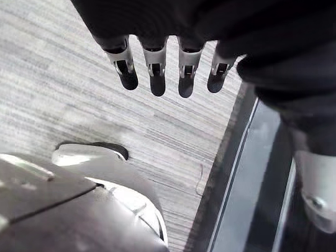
Prompt: Looking at this photo, what's the depth of the floor at pixel (x=68, y=77)? Roughly is fine.
Response: about 54 cm

Prompt: Tell me how far into the scene the surface at (x=91, y=0) sits, measured from the camera. Roughly is fine.
Response: about 7 cm

Prompt: Given 20 cm, is the surface at (x=9, y=243) nearer the camera than that? (yes/no)
Response: yes

Prompt: What distance separates the surface at (x=307, y=95) from the camera? Roughly is fine.
Response: about 6 cm

Prompt: What's the depth to the surface at (x=193, y=120)? Roughly is fine.
Response: about 60 cm

